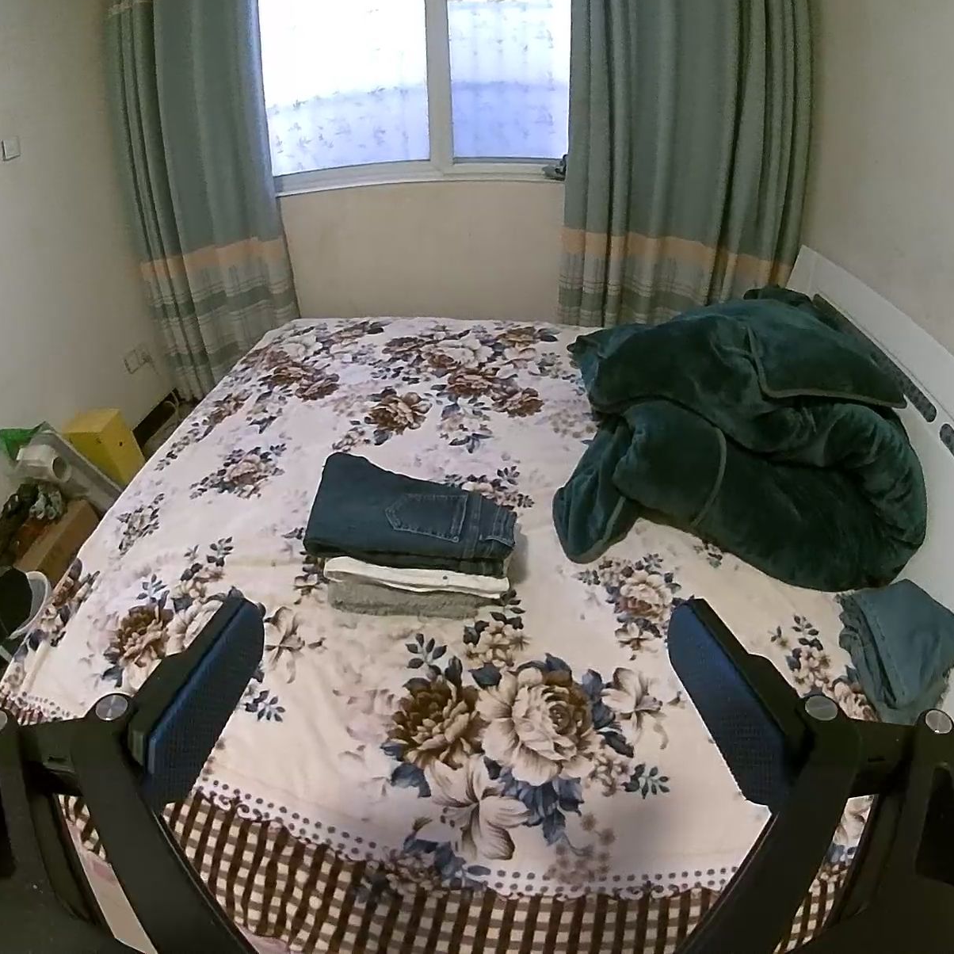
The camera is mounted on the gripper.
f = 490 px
Q: depth of the dark green blanket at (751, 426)
I need it in centimetres.
A: 81.0
Q: how far away is the blue-grey cloth at (377, 516) from the camera in this shot
I need it in centimetres.
A: 77.2
Q: Give the true size of the blue-grey cloth at (377, 516) along its longest axis. I need it in centimetres.
A: 33.6
